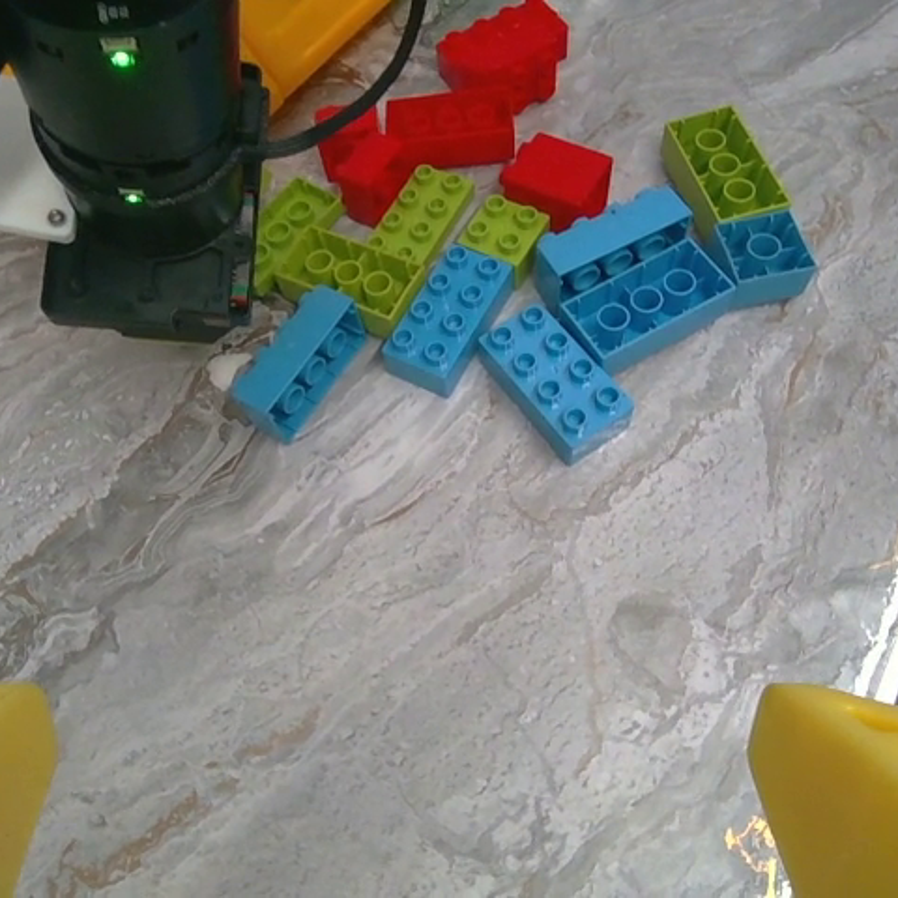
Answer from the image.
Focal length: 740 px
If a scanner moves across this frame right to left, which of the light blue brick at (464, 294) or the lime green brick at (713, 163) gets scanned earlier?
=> The lime green brick.
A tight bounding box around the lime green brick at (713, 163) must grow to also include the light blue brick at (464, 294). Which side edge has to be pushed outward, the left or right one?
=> Left.
